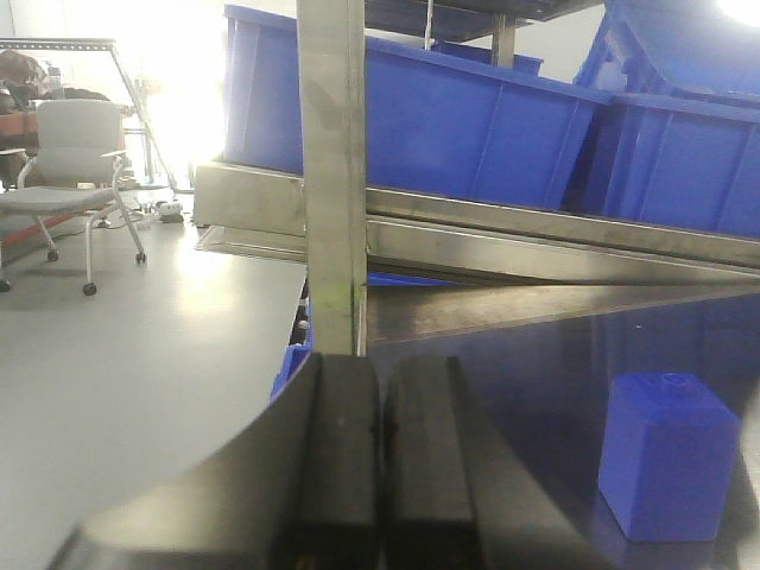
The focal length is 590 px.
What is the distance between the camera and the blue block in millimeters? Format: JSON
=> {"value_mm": 276}
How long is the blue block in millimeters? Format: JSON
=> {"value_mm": 82}
